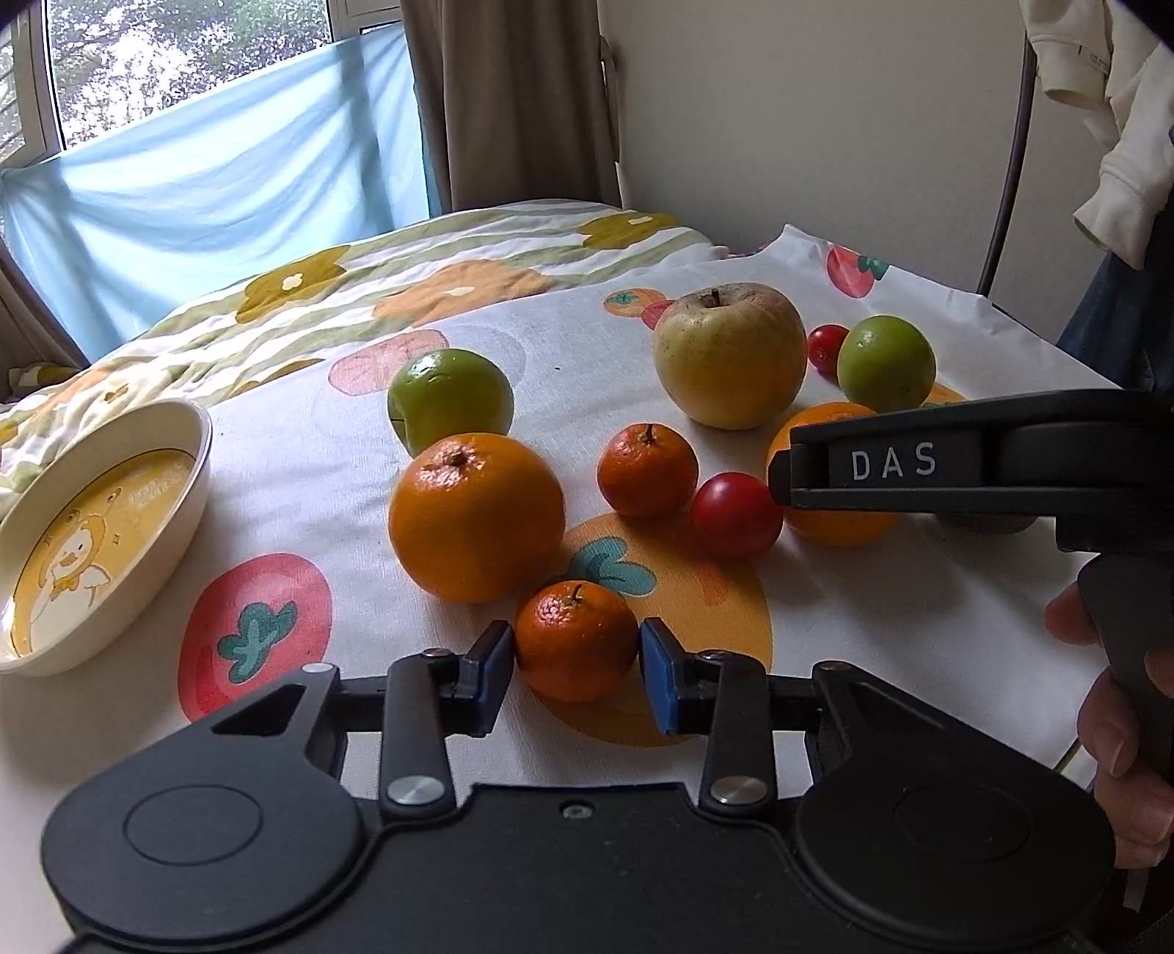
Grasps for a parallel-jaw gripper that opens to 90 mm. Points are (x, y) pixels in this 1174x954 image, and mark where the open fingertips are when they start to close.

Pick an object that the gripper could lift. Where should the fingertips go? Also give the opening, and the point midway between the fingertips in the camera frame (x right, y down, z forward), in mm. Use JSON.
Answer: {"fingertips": [[380, 607], [569, 472]], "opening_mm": 86, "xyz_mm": [-34, 9, 189]}

